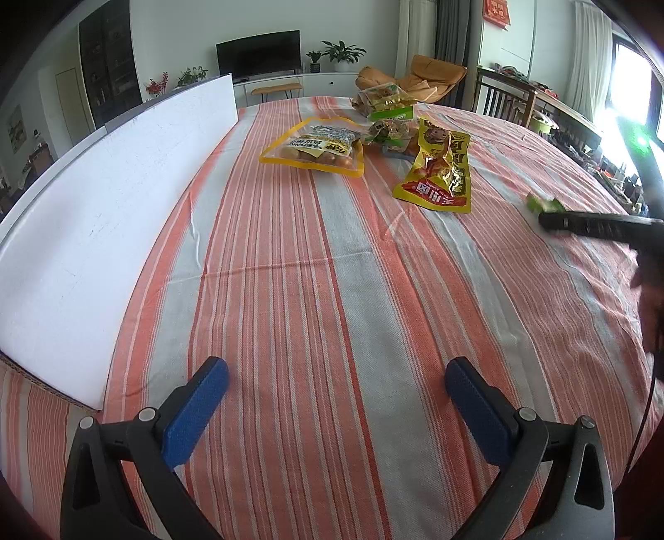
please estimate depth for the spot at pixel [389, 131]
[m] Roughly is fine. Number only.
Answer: 0.23
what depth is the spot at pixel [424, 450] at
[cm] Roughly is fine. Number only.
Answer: 9
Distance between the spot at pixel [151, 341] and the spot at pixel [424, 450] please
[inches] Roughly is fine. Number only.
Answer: 6
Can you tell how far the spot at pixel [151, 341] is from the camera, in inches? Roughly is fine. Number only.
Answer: 5
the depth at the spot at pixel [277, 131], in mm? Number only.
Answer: 317
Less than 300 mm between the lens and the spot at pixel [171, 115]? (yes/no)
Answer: yes
